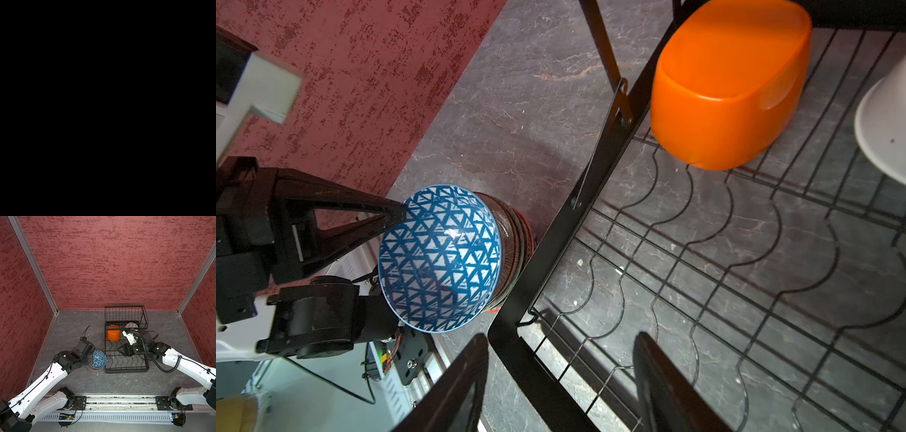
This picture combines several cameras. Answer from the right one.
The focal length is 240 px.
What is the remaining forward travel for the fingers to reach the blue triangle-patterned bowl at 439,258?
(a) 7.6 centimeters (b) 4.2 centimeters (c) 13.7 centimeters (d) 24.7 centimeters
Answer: c
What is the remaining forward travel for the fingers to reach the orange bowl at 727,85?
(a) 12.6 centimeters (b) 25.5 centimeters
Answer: a
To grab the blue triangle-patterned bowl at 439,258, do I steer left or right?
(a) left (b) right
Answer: a
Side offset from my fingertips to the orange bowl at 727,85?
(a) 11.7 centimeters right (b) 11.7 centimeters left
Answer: a
